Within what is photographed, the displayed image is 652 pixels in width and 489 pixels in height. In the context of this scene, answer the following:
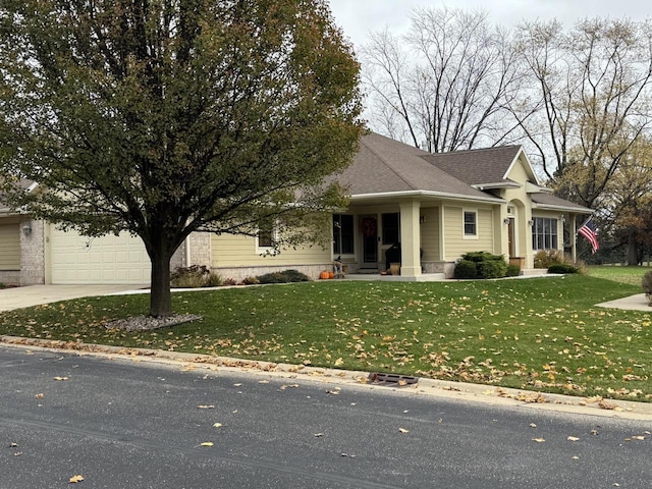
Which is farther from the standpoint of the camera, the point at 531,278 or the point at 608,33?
the point at 608,33

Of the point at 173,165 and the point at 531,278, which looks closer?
the point at 173,165

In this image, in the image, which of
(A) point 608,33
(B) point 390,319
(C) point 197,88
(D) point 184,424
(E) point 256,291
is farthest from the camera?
(A) point 608,33

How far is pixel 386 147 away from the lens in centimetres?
2741

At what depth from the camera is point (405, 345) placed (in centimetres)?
994

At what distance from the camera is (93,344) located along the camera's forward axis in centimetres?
1091

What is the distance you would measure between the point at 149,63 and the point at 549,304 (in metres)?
10.7

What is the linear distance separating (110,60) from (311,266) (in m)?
11.9

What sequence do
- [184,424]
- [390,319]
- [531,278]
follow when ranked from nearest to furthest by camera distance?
[184,424], [390,319], [531,278]

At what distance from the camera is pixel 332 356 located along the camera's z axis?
9.38 m

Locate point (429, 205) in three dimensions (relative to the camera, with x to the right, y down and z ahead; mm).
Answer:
(3759, -1426, 23000)

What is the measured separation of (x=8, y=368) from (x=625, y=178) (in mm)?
47612

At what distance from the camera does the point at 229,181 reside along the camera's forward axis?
11.3 m

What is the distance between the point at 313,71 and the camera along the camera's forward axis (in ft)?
37.0

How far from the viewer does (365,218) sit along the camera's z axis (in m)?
24.2

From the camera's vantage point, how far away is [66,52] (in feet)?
35.4

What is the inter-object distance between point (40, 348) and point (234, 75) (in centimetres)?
571

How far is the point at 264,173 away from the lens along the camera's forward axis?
36.8 ft

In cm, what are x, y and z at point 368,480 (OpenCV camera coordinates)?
(30, 169, 454)

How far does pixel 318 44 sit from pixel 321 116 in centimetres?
127

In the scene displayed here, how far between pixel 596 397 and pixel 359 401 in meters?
2.62

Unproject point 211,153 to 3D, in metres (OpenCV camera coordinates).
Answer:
(-2.02, -1.60, 11.13)

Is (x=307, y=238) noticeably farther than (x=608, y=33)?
No
